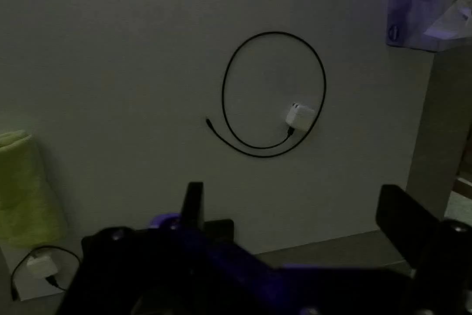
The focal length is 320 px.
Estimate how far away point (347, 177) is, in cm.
74.6
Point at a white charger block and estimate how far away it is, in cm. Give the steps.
Position in the image: (300, 116)
Edges: (288, 111), (312, 123)
Size in pixels = sqrt((312 - 288)^2 + (123 - 111)^2) = 27 px
Actual size ≈ 5.3 cm
Distance from the camera = focal length * actual size / size in pixels = 320 * 5.3 / 27 = 62.8 cm
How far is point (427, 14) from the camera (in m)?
0.524
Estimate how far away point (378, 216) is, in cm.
16.2
